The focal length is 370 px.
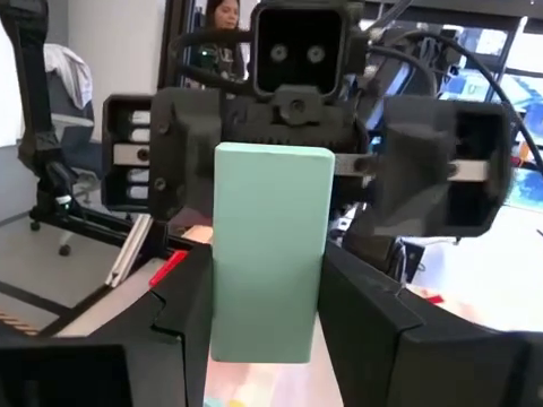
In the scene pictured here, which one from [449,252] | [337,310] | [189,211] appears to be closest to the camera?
[337,310]

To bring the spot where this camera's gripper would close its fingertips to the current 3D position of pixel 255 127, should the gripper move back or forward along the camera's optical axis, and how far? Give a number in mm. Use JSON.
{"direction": "forward", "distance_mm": 65}

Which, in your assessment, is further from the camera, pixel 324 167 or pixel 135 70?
pixel 135 70

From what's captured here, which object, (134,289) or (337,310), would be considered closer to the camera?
(337,310)

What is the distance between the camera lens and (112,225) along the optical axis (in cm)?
69.6

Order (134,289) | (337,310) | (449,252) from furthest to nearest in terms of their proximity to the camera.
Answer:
(449,252) → (134,289) → (337,310)

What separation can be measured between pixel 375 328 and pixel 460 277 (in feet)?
9.704

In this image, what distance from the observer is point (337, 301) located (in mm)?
88

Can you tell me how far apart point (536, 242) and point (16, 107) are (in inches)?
204.02

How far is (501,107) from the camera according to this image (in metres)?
0.172

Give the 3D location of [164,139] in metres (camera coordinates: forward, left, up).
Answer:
(0.157, 0.047, 0.028)

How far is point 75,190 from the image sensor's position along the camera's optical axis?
686 mm

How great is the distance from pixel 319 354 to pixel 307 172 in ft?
1.501

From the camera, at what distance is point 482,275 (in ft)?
9.176

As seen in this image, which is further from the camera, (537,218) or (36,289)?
(537,218)

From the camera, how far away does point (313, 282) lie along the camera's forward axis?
95 mm

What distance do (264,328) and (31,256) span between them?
7.484ft

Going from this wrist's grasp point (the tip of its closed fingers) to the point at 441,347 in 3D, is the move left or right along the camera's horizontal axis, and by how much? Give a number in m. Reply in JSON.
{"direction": "right", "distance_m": 0.024}

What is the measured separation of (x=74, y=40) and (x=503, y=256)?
13.929 ft

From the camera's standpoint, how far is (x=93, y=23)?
3159mm

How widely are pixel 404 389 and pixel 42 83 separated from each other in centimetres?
75.8

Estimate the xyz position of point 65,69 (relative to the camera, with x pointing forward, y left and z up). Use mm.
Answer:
(2001, 1193, 776)

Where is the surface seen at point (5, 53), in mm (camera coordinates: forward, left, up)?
(3126, 2454, 1384)

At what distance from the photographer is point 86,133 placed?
2.169 m

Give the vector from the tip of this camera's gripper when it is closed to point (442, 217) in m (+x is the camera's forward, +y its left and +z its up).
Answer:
(0.051, -0.071, 0.011)

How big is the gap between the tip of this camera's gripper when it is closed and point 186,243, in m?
0.570

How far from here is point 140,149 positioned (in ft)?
0.565
